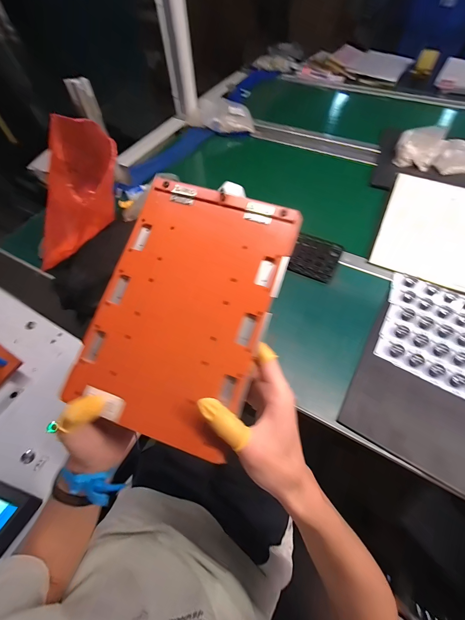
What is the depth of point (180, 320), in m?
0.26
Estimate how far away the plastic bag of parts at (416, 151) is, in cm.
80.7
